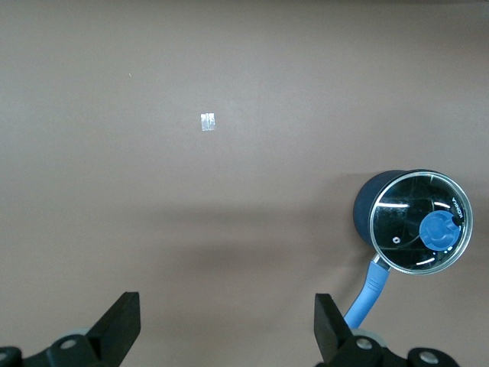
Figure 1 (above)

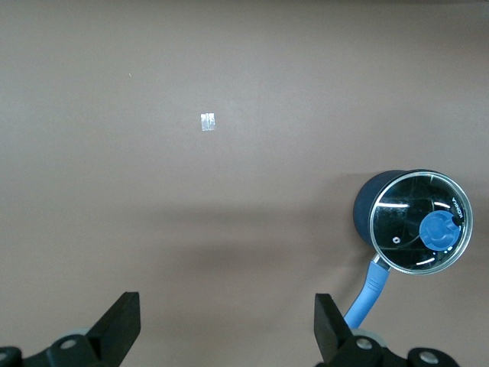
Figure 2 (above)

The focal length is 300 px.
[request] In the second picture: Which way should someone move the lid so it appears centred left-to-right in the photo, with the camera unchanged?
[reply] left
